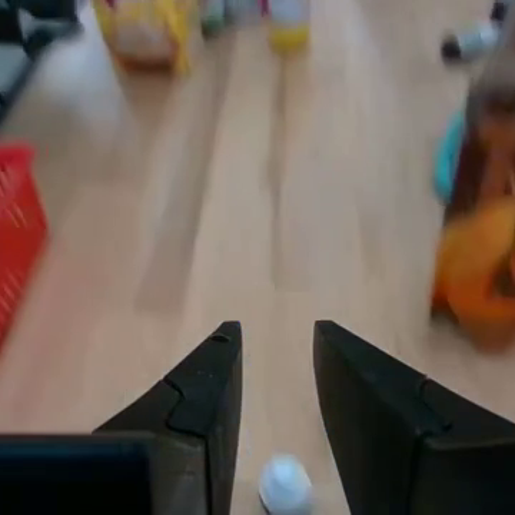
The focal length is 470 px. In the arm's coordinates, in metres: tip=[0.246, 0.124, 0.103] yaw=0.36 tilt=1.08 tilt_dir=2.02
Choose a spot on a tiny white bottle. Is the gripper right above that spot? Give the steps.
Tiny white bottle: at (285, 484)
Going straight down, the gripper lands at: (300, 473)
Gap right in the image ~ -0.004 m
Gap up in the image ~ -0.013 m
Image right, in the arm's axes = (cos(yaw), sin(yaw)) = (cos(0.36), sin(0.36)) = (0.936, 0.352)
Image up, in the arm's axes = (-sin(yaw), cos(yaw)) = (-0.352, 0.936)
Move = gap right * image right + gap up * image up = -0.004 * (0.936, 0.352) + (-0.013) * (-0.352, 0.936) = (0.001, -0.014) m
Target = tip + move = (0.246, 0.124) + (0.001, -0.014) = (0.247, 0.110) m
Distance to move = sqrt(0.001**2 + (-0.014)**2) = 0.014 m
Lined up (within 0.02 m)? 0.014 < 0.02, so yes
